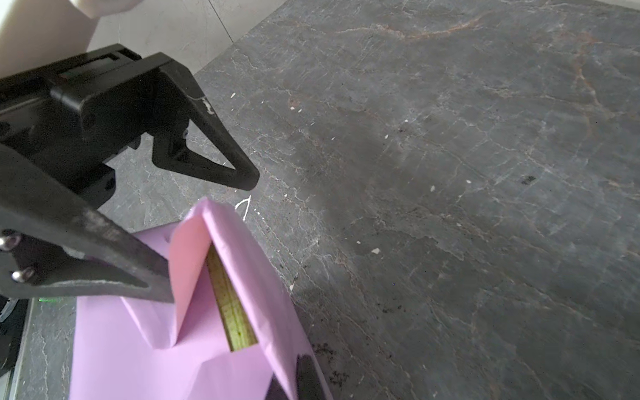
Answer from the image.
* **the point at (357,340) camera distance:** 21.0 centimeters.
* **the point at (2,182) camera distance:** 8.6 centimeters.
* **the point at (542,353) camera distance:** 17.6 centimeters.
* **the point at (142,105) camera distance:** 15.6 centimeters.
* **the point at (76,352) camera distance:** 11.5 centimeters.
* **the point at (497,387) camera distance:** 17.4 centimeters.
